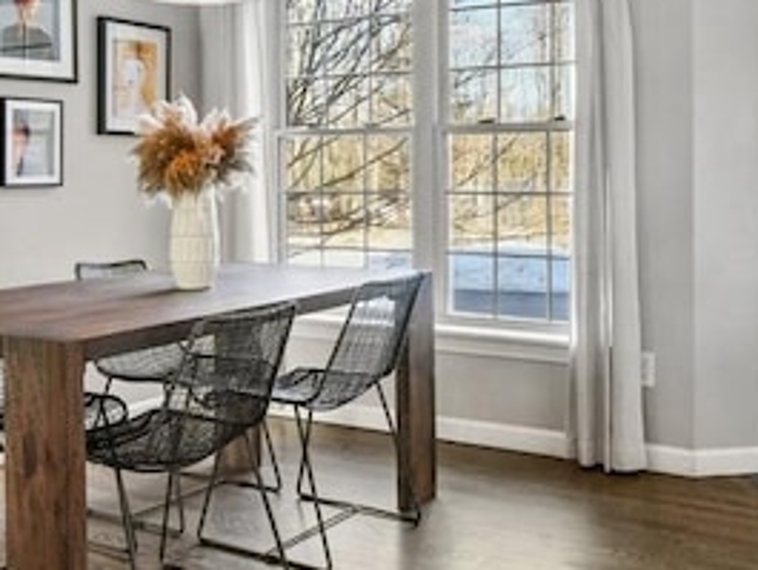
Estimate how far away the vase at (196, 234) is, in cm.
325.2
